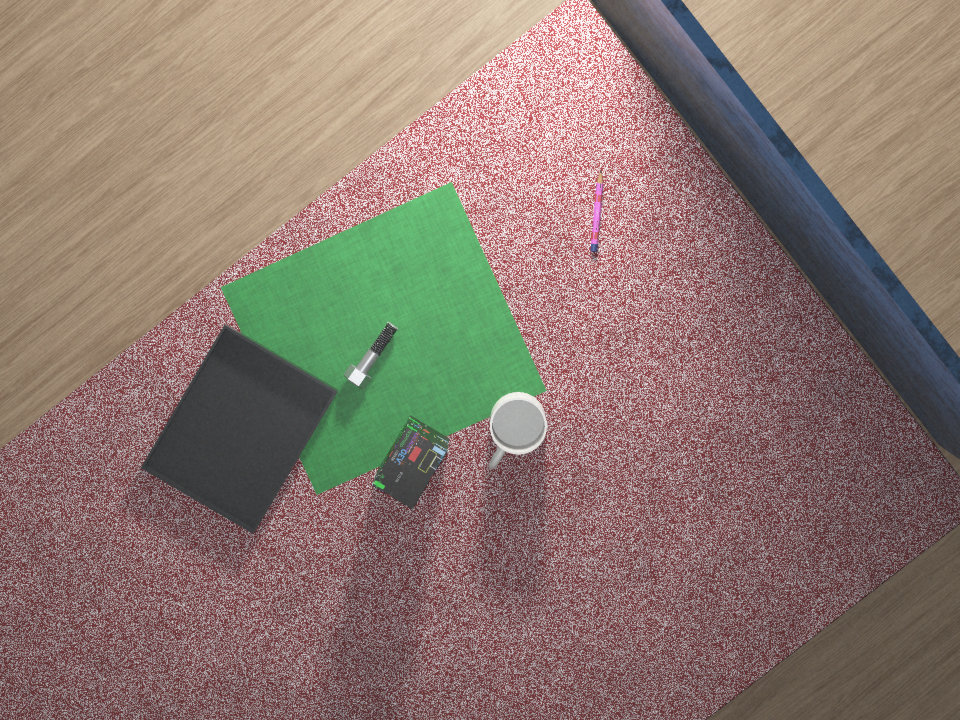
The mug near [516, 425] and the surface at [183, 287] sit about 0.9 m from each other.
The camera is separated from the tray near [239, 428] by 4.0 m.
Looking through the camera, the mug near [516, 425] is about 4.0 m away.
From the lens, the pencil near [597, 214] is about 3.9 m away.
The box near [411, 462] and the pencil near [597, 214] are 0.5 m apart.
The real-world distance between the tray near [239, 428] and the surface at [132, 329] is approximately 0.7 m.
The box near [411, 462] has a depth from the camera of 3.8 m.
